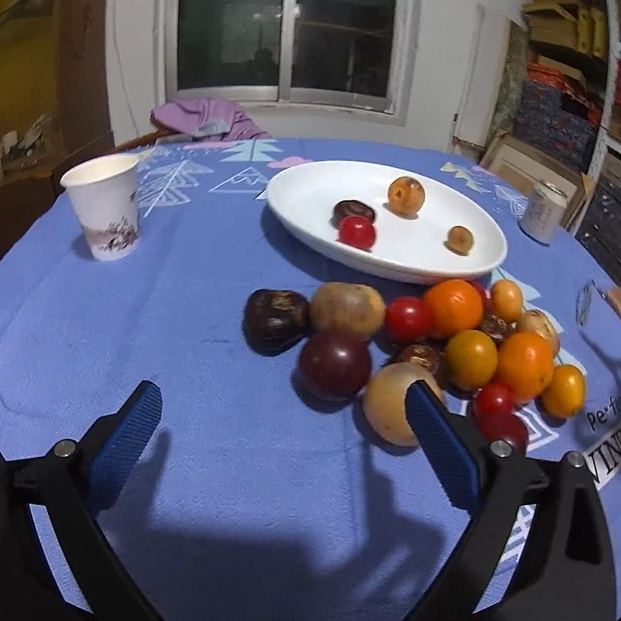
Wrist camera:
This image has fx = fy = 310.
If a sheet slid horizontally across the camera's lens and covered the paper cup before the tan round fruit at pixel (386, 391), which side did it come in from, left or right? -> left
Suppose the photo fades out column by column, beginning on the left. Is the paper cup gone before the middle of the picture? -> yes
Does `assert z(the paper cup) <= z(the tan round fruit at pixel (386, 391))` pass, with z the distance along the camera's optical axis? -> no
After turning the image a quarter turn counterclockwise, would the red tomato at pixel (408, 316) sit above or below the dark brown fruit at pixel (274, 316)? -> above
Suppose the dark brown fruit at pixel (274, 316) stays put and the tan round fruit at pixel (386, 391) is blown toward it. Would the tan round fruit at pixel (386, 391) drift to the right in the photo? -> no
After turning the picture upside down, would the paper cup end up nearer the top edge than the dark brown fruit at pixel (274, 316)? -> no
